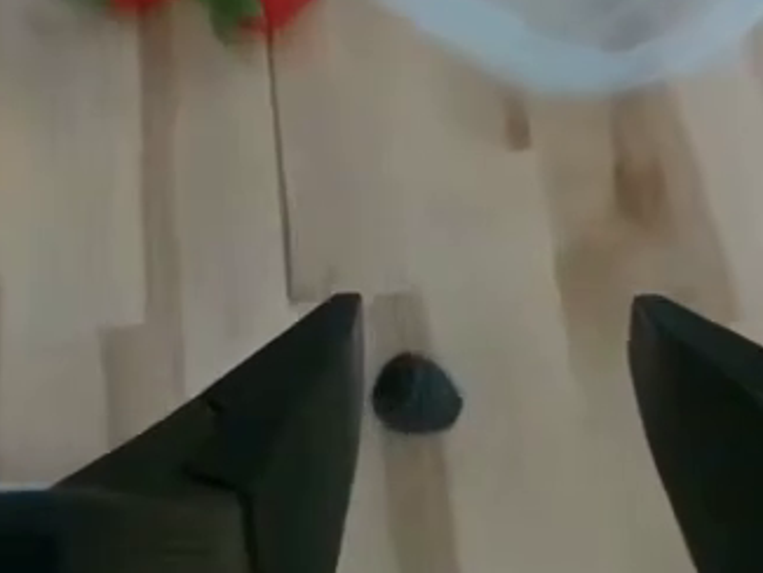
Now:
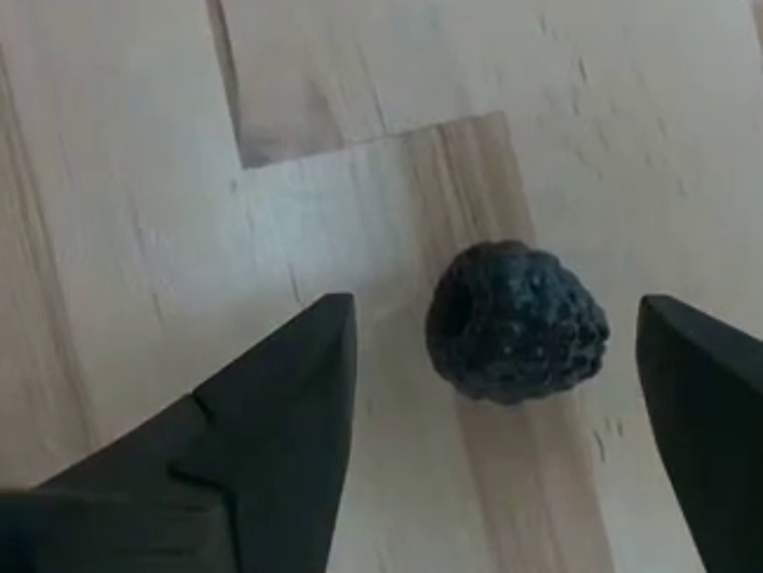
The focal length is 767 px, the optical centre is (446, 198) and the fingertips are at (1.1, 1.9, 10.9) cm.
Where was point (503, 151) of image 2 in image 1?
[421, 310]
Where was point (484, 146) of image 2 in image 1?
[412, 307]
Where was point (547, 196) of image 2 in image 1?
[441, 334]
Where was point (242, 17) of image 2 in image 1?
[299, 229]
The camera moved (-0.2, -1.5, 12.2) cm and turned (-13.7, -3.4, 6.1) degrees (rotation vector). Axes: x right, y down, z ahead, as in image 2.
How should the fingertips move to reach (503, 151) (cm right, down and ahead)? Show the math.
In image 1: (421, 310)
Lens distortion: small
Without the rotation = (421, 310) rotated by (13.7, 3.4, -6.1) degrees = (469, 125)
Parallax in x = 469 - 503 = -34 px
Pixels from centre = 469 - 446 = 23 px
Depth = (focal length * move right - pixels from centre * move ahead) / parallax = (767 * (-0.2) - 23 * 12.2) / (-34) = (-153.4 - 280.6) / (-34) = -434 / (-34) = 12.8 cm
Right of the camera = (x - centre x) * depth / focal length = (503 - 446) * 12.8 / 767 = 1.0 cm
Down from the camera = (y - centre y) * depth / focal length = (151 - 198) * 12.8 / 767 = -0.8 cm
Offset = (right, down, depth) - fingertips = (1.0, -0.8, 12.8) - (1.1, 1.9, 10.9) = (-0.1, -2.7, 1.9) cm
If I closed now, would that point be between the fingertips? no
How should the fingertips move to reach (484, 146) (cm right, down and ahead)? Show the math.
In image 1: (412, 307)
Lens distortion: small, but the point shifts too little to triangulate reliably
Depth ≈ 12.4 cm
Right of the camera = (x - centre x) * depth / focal length = (484 - 446) * 12.4 / 767 = 0.6 cm
Down from the camera = (y - centre y) * depth / focal length = (146 - 198) * 12.4 / 767 = -0.8 cm
Offset = (right, down, depth) - fingertips = (0.6, -0.8, 12.4) - (1.1, 1.9, 10.9) = (-0.5, -2.7, 1.5) cm
If I closed now, would that point be between the fingertips? no
